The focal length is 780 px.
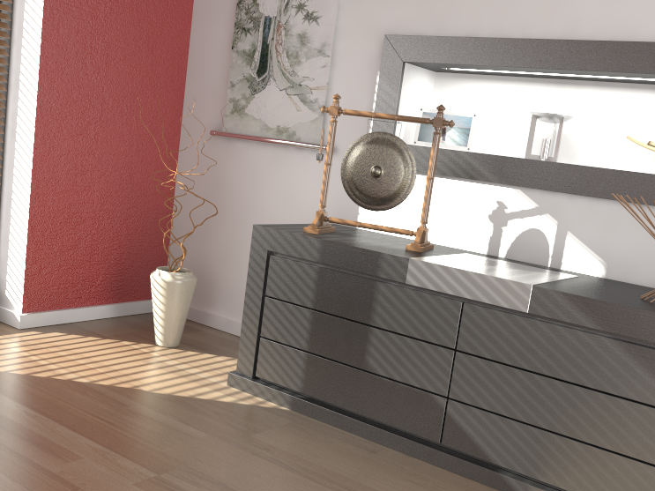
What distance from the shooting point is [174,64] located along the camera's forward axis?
3.69 meters

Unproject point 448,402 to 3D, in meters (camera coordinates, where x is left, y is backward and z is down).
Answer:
(-0.37, -2.37, 0.48)

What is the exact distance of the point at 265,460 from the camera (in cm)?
225

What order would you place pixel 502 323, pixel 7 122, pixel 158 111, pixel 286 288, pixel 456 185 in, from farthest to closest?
pixel 158 111 → pixel 7 122 → pixel 456 185 → pixel 286 288 → pixel 502 323

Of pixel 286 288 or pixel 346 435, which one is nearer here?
pixel 346 435

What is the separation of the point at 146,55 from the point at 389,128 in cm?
122

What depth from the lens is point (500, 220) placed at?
2.85 metres

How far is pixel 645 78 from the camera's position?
2636 millimetres

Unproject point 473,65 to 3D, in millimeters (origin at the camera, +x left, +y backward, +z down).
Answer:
(-534, -2889, -656)

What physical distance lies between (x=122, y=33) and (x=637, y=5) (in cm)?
208

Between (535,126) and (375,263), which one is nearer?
(375,263)

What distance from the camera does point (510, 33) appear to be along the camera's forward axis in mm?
2813

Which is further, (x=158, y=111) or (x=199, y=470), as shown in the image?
(x=158, y=111)

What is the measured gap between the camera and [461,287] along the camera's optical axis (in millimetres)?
2332

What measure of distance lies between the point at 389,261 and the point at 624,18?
1107mm

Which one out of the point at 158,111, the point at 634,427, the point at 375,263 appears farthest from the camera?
the point at 158,111

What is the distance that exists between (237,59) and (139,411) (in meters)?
1.74

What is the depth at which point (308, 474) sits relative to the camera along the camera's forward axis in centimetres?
219

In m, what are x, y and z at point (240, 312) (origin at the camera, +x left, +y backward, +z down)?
(0.40, -3.61, 0.31)

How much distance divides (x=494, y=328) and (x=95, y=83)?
6.74 ft

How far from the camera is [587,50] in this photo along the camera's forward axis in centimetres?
264

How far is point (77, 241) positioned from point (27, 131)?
52cm

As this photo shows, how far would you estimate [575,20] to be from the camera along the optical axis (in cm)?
268
